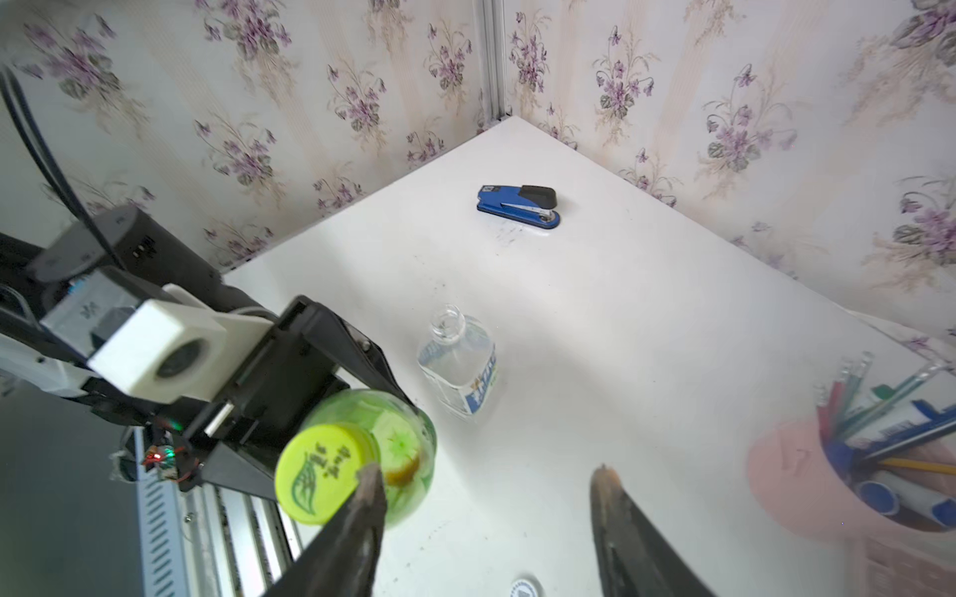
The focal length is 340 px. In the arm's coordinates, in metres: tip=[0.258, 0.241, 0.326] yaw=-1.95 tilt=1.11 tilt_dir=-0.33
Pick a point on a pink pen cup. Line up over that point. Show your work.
Pink pen cup: at (826, 480)
Where the gripper would land: (516, 546)
Error right in the image ≈ 0.269 m
Error up in the image ≈ 0.039 m
Image right, in the arm's axes = (cos(yaw), sin(yaw)) = (cos(-1.95), sin(-1.95)) = (-0.370, -0.929)
Image up, in the arm's axes = (-sin(yaw), cos(yaw)) = (0.929, -0.370)
Move = error right × image right + error up × image up = 0.269 × (-0.370, -0.929) + 0.039 × (0.929, -0.370) = (-0.063, -0.264) m
Goal = tip + move = (0.258, 0.241) + (-0.063, -0.264) = (0.195, -0.023) m
Length of the move = √((-0.063)² + (-0.264)²) = 0.271 m
Lined up before the move (within 0.02 m)? 0.271 ≥ 0.02, so no
